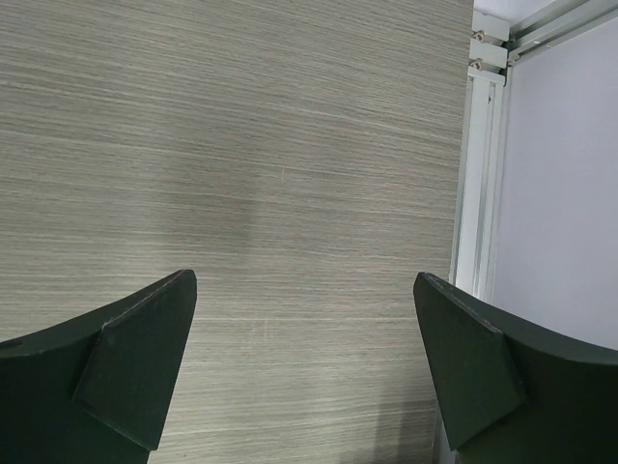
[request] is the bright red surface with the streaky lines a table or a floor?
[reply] the streaky surface isn't bright red, it's a greyish wood-grain colour, and i can't say for sure whether it's a table or a floor.
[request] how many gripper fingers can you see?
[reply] two fingers
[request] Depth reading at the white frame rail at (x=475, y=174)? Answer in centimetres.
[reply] Approx. 40.0 cm
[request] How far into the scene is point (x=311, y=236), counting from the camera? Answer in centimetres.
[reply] Approx. 32.4 cm
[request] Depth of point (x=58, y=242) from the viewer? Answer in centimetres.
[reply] Approx. 26.4 cm
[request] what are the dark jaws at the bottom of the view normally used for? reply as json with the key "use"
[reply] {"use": "gripping and picking up objects"}
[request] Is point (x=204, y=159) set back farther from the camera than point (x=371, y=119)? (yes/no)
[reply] No
